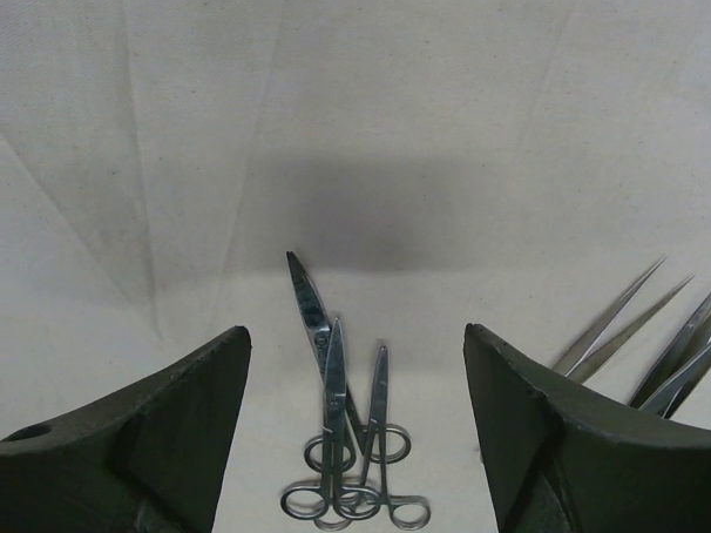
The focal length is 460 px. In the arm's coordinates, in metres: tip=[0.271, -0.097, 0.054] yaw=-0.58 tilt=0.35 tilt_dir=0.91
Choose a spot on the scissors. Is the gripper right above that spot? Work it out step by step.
Scissors: pixel (339, 439)
Spot straight below the gripper: (358, 270)
Error right in the picture ≈ -0.011 m
Error up in the picture ≈ -0.097 m
Picture right, in the arm's axes = (cos(yaw), sin(yaw)) = (cos(-0.58), sin(-0.58)) = (0.836, -0.548)
Picture up, in the arm's axes = (-sin(yaw), cos(yaw)) = (0.548, 0.836)
Move = error right × picture right + error up × picture up = -0.011 × (0.836, -0.548) + (-0.097) × (0.548, 0.836) = (-0.062, -0.075) m
New position = tip + move = (0.271, -0.097) + (-0.062, -0.075) = (0.209, -0.172) m
Length of the move = √((-0.062)² + (-0.075)²) = 0.097 m
Lined up (within 0.02 m)? 0.097 ≥ 0.02, so no
